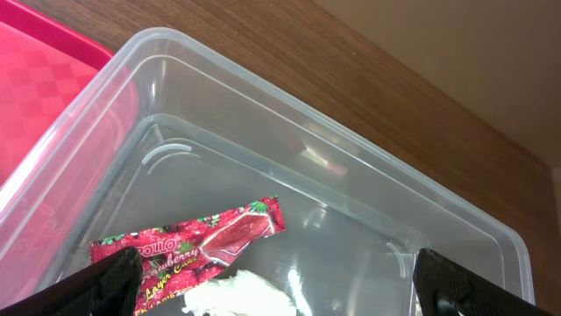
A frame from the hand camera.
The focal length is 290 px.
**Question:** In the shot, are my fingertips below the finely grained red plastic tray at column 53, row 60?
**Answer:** yes

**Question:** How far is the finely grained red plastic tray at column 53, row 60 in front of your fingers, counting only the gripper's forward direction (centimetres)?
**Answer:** 14.4 cm

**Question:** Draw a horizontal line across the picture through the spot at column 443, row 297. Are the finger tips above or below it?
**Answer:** above

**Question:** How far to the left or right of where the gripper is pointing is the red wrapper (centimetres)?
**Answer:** left 6.0 cm

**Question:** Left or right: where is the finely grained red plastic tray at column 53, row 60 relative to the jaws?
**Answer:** left

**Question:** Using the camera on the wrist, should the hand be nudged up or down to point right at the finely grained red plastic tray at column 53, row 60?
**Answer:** up

